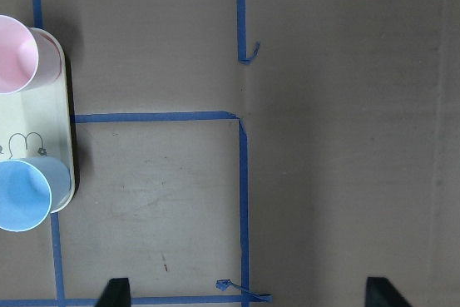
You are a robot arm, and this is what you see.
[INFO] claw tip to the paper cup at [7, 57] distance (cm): 41.9
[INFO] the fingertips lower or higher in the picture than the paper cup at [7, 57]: lower
